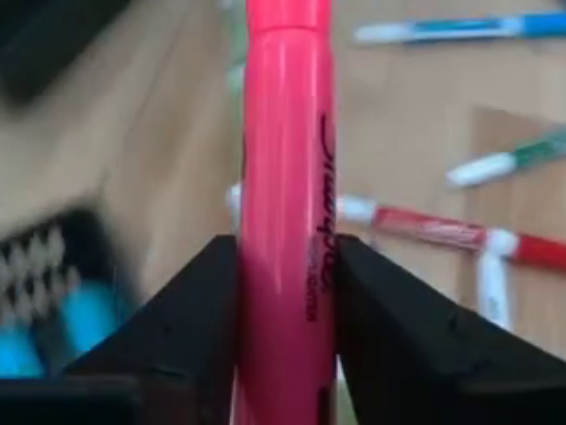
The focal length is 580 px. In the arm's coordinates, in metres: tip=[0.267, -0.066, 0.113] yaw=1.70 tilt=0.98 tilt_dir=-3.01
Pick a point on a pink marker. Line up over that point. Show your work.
Pink marker: at (289, 248)
Spot straight below the gripper: (288, 265)
Offset right in the image ≈ -0.002 m
Offset up in the image ≈ -0.006 m (measured in the arm's xy plane; from this camera angle, the point appears above the landing spot)
Image right, in the arm's axes = (cos(yaw), sin(yaw)) = (cos(1.70), sin(1.70)) = (-0.129, 0.992)
Image up, in the arm's axes = (-sin(yaw), cos(yaw)) = (-0.992, -0.129)
Move = offset right × image right + offset up × image up = -0.002 × (-0.129, 0.992) + (-0.006) × (-0.992, -0.129) = (0.006, -0.001) m
Goal = tip + move = (0.267, -0.066) + (0.006, -0.001) = (0.273, -0.067) m
Distance to move = √(0.006² + (-0.001)²) = 0.006 m
Lined up before the move (within 0.02 m)? 0.006 < 0.02, so yes
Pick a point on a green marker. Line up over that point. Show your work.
Green marker: at (563, 142)
Spot straight below the gripper: (288, 265)
Offset right in the image ≈ 0.146 m
Offset up in the image ≈ 0.119 m
Image right, in the arm's axes = (cos(yaw), sin(yaw)) = (cos(1.70), sin(1.70)) = (-0.129, 0.992)
Image up, in the arm's axes = (-sin(yaw), cos(yaw)) = (-0.992, -0.129)
Move = offset right × image right + offset up × image up = 0.146 × (-0.129, 0.992) + 0.119 × (-0.992, -0.129) = (-0.137, 0.129) m
Goal = tip + move = (0.267, -0.066) + (-0.137, 0.129) = (0.130, 0.063) m
Distance to move = √((-0.137)² + 0.129²) = 0.188 m
Lined up before the move (within 0.02 m)? 0.188 ≥ 0.02, so no
